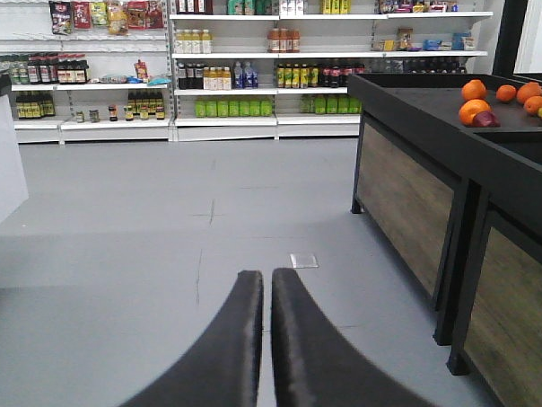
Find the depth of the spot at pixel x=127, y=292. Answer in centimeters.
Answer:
182.7 cm
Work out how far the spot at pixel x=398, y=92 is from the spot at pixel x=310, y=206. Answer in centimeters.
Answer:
82.5 cm
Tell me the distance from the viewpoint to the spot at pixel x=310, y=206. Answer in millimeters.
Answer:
2649 mm
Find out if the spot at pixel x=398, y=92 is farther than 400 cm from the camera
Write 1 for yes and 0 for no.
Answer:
0
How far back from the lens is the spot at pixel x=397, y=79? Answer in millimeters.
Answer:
2283 mm
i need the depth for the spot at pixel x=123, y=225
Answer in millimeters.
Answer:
2383 mm
